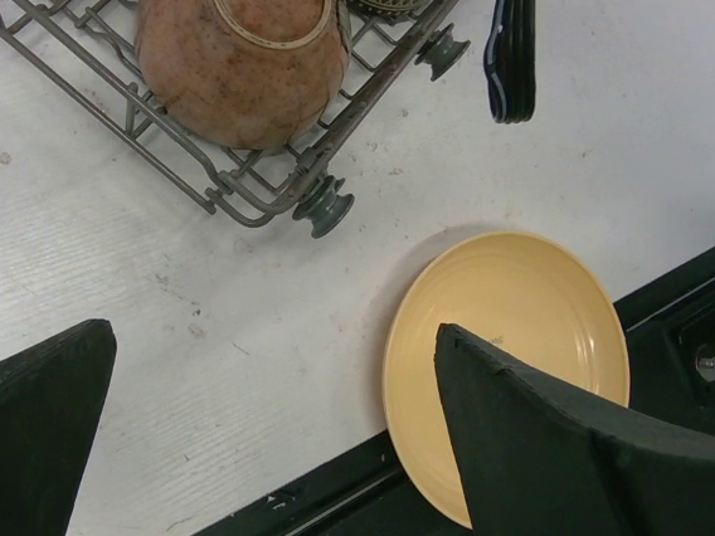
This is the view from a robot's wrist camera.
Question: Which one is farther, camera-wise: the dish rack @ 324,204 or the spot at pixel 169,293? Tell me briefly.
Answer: The spot at pixel 169,293, it's more distant.

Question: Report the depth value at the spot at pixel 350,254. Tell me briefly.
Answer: About 0.364 m from the camera.

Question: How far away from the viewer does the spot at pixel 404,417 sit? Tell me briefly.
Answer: It's roughly 0.359 m from the lens.

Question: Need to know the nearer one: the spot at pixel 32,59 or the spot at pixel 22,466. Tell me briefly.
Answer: Pretty sure it's the spot at pixel 22,466.

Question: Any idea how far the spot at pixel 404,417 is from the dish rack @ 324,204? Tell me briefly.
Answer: Approximately 0.166 m.

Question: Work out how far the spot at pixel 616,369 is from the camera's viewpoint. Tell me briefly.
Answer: Around 0.415 m.

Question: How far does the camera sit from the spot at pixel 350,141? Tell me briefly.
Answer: About 0.373 m.

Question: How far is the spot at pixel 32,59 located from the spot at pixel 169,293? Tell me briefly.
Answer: Straight line: 0.155 m.

